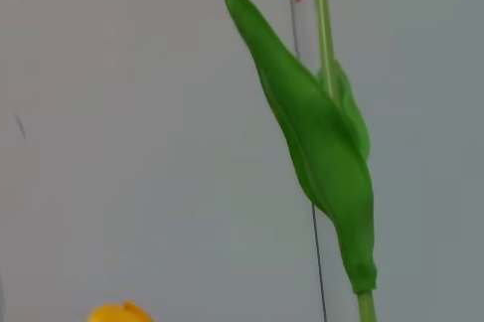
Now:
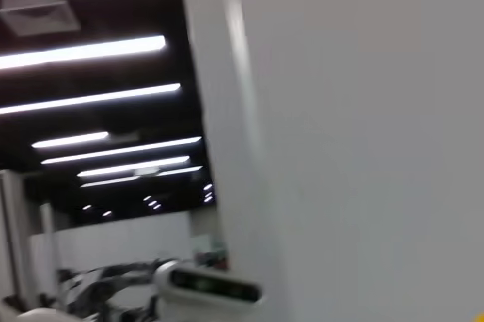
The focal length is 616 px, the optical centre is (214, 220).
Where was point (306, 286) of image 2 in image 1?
[22, 241]
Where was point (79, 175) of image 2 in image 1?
out of view
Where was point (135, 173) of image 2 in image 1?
out of view
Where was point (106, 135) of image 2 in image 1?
out of view
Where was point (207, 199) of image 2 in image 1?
out of view
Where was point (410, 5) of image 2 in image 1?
out of view
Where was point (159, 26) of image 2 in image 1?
out of view
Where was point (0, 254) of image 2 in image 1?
out of view
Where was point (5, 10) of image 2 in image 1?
out of view
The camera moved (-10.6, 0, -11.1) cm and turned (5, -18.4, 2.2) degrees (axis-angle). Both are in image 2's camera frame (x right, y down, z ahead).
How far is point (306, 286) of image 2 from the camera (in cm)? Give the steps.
In image 1: (22, 241)
Lens distortion: small
With the camera's turn undone = (22, 241) rotated by (-5, 18.4, -2.2) degrees = (227, 297)
Shift in x = 227 - 306 = -79 px
Pixels from centre = 227 - 214 = 13 px
Depth = (focal length * move right - pixels from centre * move ahead) / shift = (616 * (-10.6) - 13 * (-11.1)) / (-79) = (-6529.6 - (-144.3)) / (-79) = -6385.3 / (-79) = 80.8 cm
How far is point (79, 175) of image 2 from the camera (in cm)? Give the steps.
In image 1: out of view, so can't triangulate
Depth by eye ≈ 595.4 cm
